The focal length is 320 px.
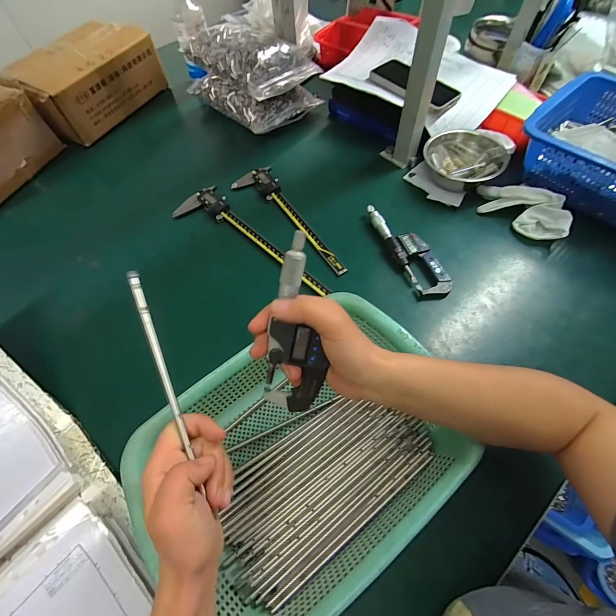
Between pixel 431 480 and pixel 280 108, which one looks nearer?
pixel 431 480

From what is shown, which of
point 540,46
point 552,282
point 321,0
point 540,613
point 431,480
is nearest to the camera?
point 540,613

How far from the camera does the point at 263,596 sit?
0.288m

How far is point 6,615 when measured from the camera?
282mm

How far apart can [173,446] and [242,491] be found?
138 mm

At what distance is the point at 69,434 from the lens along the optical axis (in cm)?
38.3

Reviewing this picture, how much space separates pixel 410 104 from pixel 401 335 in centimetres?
39.1

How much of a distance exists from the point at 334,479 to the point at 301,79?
67.9cm

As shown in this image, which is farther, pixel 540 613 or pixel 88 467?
pixel 88 467

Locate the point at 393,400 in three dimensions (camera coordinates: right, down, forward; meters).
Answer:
(0.070, 0.075, 0.261)

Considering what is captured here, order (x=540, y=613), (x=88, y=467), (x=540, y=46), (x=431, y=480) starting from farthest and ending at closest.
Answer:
(x=540, y=46)
(x=88, y=467)
(x=431, y=480)
(x=540, y=613)

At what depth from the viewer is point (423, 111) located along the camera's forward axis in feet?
1.671

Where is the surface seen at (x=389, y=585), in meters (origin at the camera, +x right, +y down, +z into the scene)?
(0.077, 0.261, 0.302)

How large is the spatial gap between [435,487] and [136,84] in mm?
927

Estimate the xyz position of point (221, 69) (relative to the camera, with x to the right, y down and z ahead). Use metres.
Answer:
(-0.166, -0.456, 0.612)

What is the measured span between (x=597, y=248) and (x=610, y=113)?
265mm

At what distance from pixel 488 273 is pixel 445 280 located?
0.075 meters

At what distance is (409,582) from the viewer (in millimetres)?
300

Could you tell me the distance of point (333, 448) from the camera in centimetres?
34.2

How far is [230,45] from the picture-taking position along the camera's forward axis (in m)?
0.584

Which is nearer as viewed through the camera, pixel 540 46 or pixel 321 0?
pixel 540 46

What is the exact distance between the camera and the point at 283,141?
2.221ft

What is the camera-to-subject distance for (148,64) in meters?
0.724
